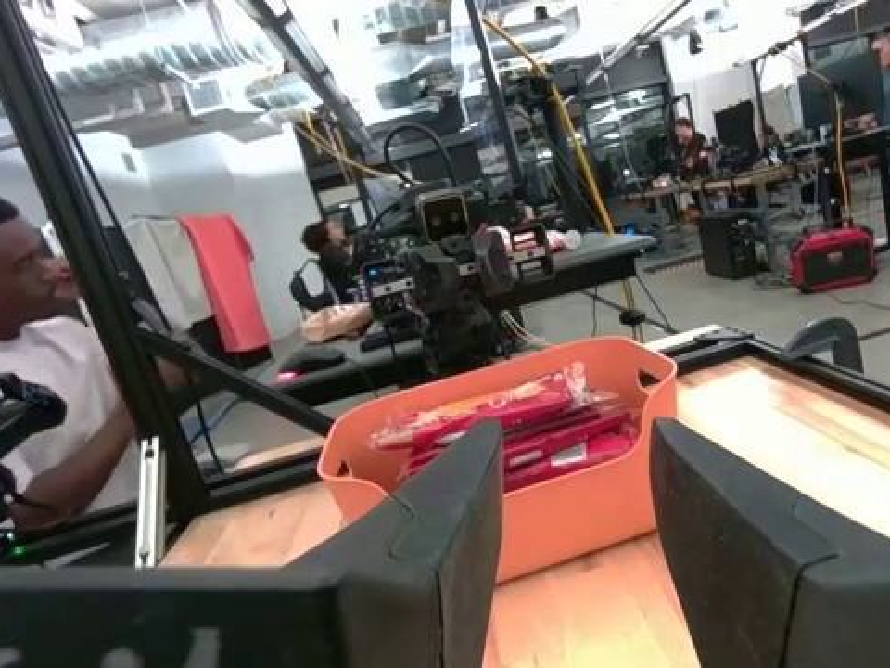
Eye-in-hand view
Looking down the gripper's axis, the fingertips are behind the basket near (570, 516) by 260 millimeters.
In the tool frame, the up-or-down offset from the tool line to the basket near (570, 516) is 214 millimeters down.
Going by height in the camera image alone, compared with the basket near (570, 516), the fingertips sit higher.
